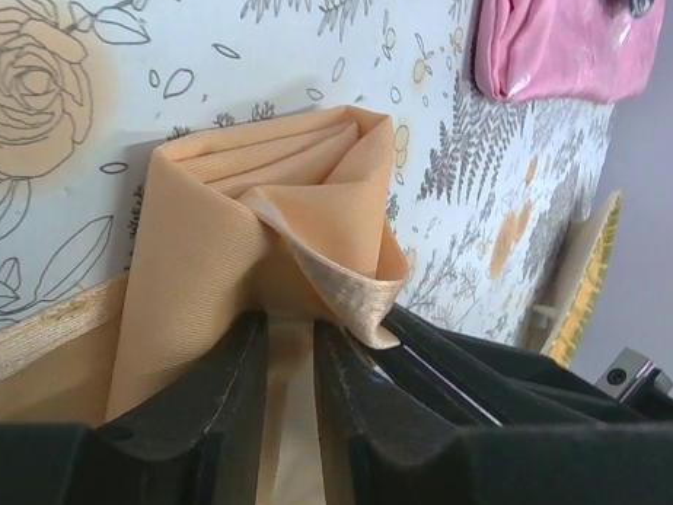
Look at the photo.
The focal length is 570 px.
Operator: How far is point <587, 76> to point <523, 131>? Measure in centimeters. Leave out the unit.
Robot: 7.0
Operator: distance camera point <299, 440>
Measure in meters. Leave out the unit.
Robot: 0.191
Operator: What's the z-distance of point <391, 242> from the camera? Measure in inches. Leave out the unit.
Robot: 6.0
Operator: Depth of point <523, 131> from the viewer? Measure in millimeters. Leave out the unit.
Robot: 345
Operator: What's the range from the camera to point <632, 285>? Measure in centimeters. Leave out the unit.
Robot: 72.3
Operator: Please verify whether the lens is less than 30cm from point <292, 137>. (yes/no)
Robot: yes
